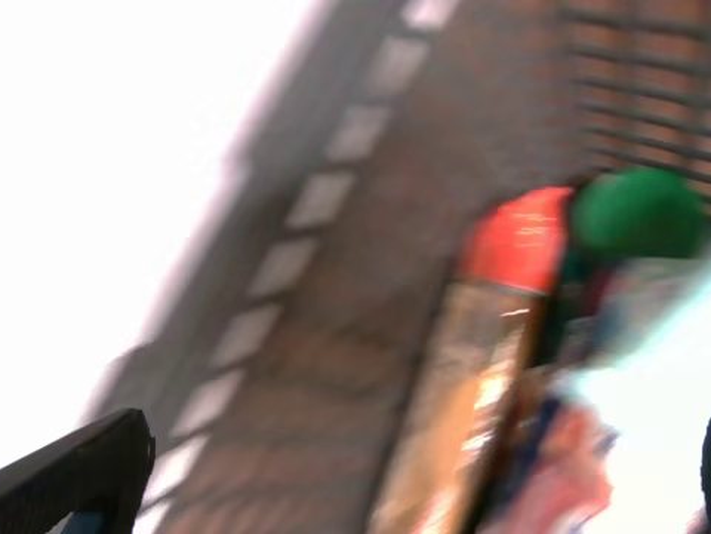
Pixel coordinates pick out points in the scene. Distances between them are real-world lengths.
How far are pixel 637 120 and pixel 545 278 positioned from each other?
9.9cm

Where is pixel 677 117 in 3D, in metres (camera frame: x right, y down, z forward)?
(0.163, -0.076, 0.233)

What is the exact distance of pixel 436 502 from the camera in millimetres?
276

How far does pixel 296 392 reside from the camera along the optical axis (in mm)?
282

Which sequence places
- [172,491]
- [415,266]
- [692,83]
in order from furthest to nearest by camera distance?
[415,266], [172,491], [692,83]

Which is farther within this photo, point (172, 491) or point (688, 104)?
point (172, 491)

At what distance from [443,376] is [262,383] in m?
0.11

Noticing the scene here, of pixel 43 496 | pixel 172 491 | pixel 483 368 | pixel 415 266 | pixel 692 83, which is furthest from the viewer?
pixel 415 266

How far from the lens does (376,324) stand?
0.30 m

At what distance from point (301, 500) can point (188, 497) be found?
83 mm

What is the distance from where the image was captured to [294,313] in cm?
26.2

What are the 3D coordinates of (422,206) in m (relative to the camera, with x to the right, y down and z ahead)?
(0.042, -0.037, 0.294)

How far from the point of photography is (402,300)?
0.31 metres

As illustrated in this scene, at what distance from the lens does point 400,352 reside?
327 millimetres

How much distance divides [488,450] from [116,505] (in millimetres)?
226

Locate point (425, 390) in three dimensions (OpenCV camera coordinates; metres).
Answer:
(0.046, 0.081, 0.313)

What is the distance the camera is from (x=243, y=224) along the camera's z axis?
22.9 cm

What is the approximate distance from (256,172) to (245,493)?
18.2 cm

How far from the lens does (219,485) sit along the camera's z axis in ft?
0.87

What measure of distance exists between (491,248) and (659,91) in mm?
125

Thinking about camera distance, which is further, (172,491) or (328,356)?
(328,356)

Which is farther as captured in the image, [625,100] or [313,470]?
[313,470]

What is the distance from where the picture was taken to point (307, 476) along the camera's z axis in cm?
30.9
